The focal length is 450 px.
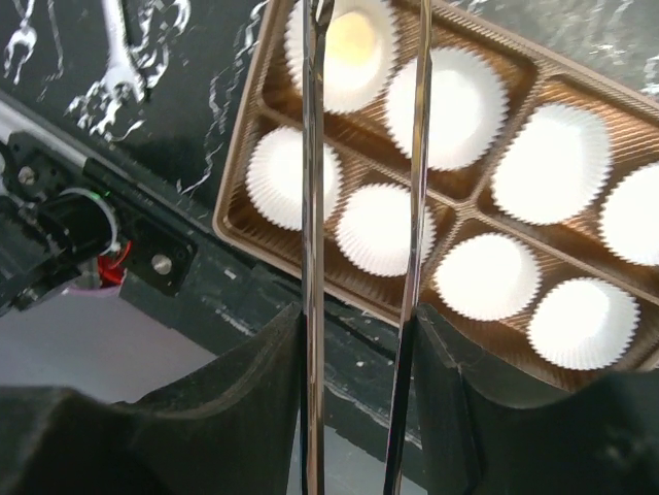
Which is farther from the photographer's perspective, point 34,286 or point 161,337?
point 161,337

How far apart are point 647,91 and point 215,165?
12.63 inches

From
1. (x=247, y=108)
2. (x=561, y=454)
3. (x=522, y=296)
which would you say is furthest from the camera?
(x=522, y=296)

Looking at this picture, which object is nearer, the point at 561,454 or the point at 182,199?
the point at 561,454

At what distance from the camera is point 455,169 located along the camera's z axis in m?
0.293

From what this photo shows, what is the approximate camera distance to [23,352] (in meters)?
0.582

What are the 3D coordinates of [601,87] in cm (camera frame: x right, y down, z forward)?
(14.9, -8.8, 23.3)

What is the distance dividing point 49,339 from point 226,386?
577mm

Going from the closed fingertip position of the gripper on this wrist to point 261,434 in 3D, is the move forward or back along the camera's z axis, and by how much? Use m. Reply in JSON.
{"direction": "back", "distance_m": 0.070}

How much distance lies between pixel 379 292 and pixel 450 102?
0.479 feet

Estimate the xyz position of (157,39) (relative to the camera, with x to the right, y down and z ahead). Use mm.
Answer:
(-132, -160, 354)

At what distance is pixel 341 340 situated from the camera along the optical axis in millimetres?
427

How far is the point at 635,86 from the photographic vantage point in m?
0.267

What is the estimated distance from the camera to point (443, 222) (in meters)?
0.307

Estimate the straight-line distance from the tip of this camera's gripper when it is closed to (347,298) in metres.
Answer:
0.186

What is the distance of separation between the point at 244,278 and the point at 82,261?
0.451ft

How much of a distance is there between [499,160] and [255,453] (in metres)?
0.242

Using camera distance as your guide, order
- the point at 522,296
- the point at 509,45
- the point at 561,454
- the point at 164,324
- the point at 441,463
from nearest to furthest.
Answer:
1. the point at 561,454
2. the point at 441,463
3. the point at 509,45
4. the point at 522,296
5. the point at 164,324

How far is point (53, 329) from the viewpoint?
545 millimetres

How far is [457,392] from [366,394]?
0.392 meters

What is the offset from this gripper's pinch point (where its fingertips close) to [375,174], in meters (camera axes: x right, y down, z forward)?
(0.023, -0.072, 0.167)

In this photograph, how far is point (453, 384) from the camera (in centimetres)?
7.7

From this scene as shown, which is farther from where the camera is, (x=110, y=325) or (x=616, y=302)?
(x=110, y=325)

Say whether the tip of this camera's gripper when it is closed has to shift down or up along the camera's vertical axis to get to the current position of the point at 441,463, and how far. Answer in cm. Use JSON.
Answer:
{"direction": "down", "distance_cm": 2.1}

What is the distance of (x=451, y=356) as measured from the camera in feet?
0.301

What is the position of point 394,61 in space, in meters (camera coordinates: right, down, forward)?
(0.042, -0.117, 0.279)

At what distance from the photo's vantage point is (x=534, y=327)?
1.062ft
